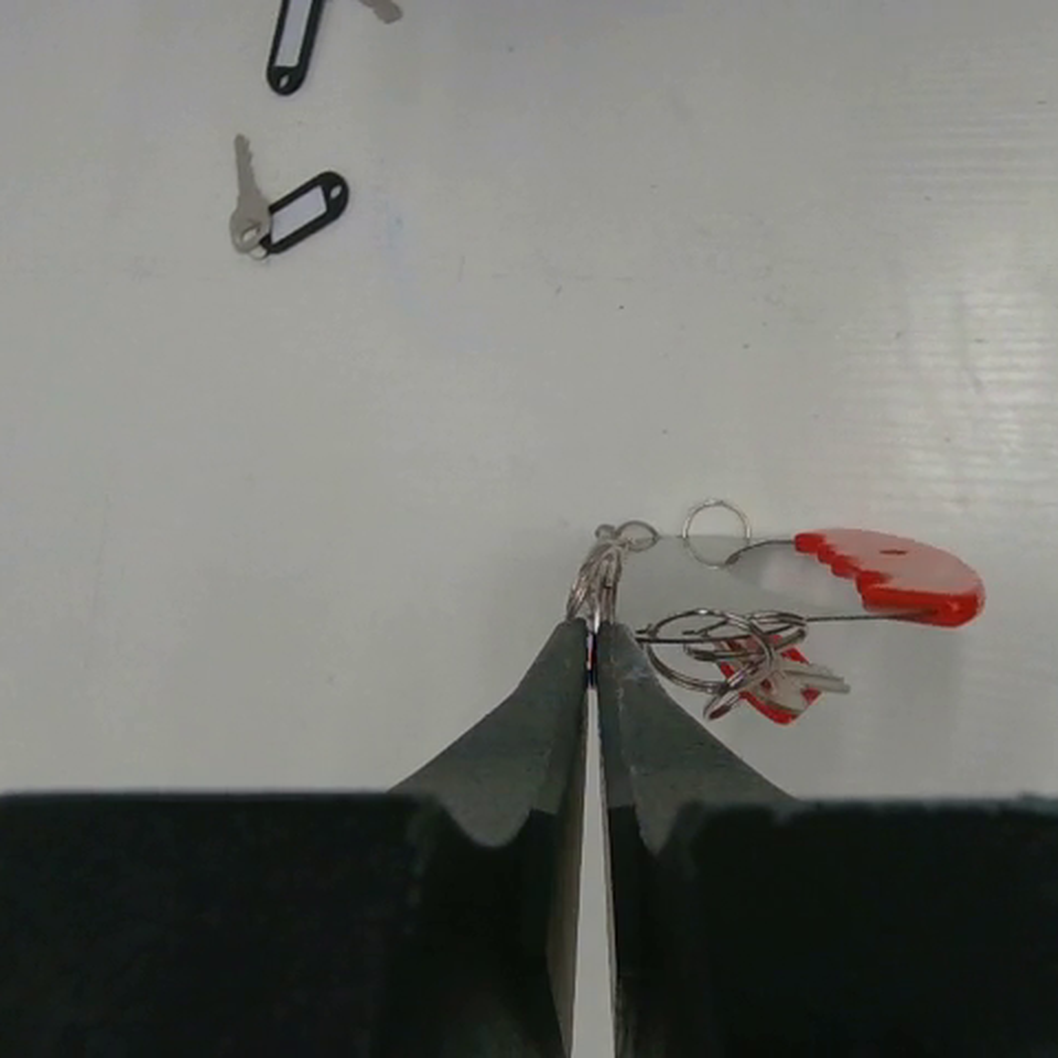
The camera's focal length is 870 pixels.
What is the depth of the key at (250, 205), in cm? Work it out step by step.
Real size ≈ 4.7 cm
Endpoints: (250, 148), (250, 252)
Size in pixels = 252 - 148 = 104 px
Depth = focal length * real size / size in pixels = 870 * 4.7 / 104 = 39.3 cm
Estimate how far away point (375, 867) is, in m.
0.032
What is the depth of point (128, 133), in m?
0.402
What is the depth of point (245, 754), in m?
0.361
